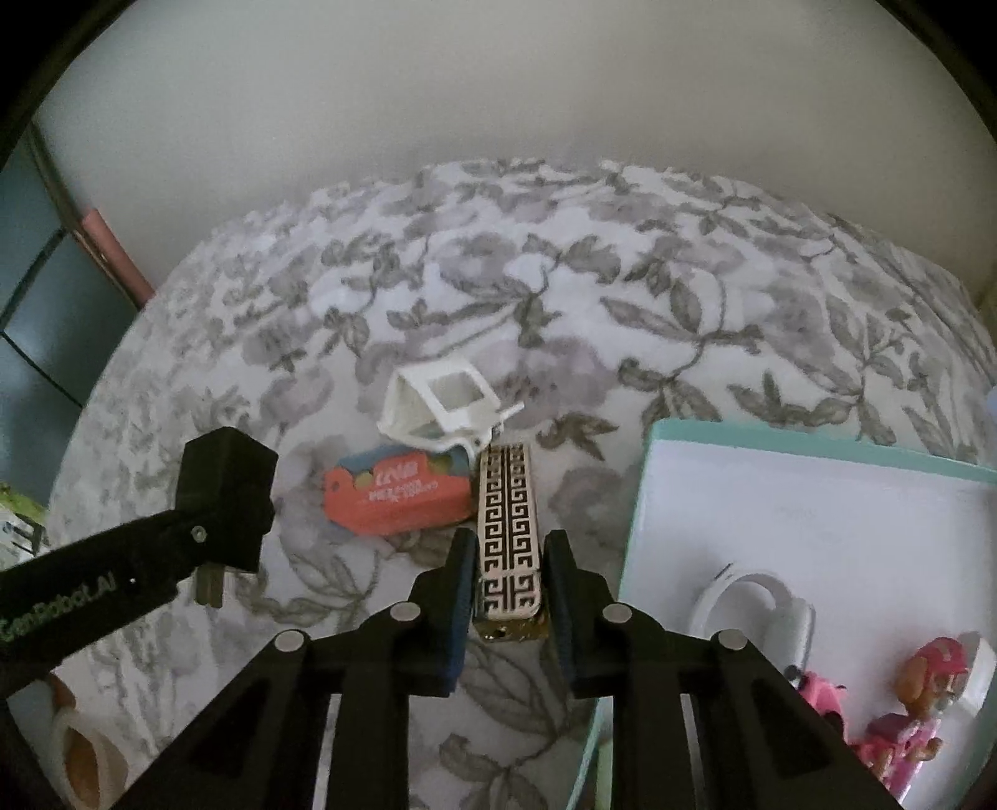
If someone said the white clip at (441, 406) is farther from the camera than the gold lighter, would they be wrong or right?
Right.
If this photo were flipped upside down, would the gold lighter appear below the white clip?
No.
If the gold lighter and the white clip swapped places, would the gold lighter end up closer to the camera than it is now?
No.
